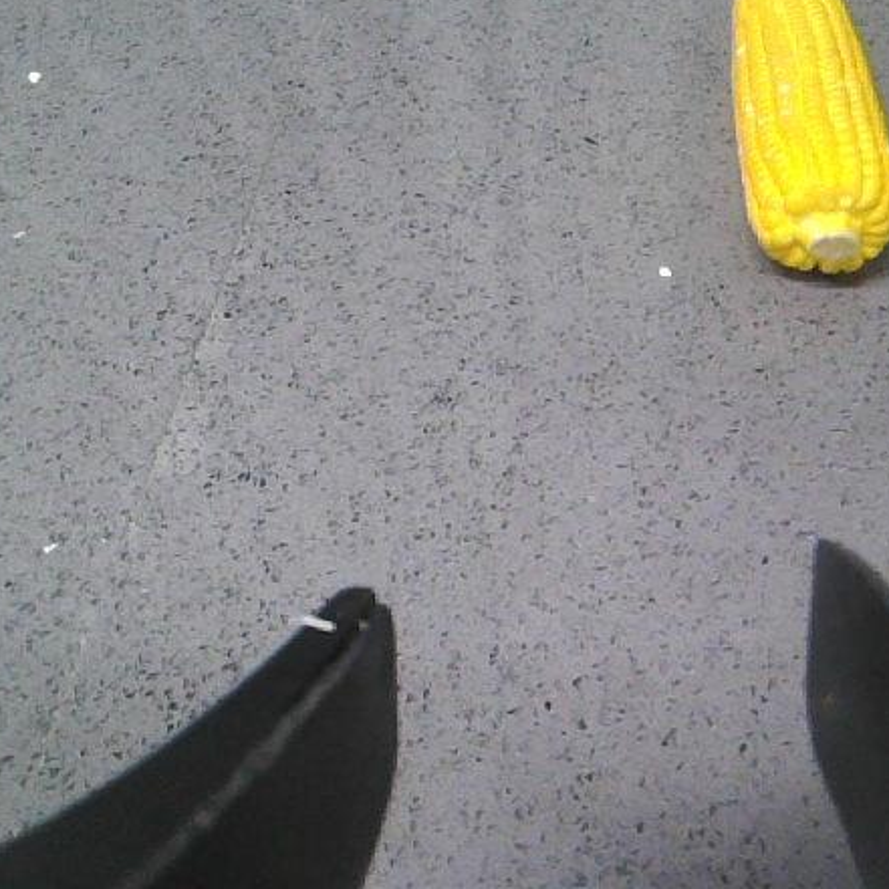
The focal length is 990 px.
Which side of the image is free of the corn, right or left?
left
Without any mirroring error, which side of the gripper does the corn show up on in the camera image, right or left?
right
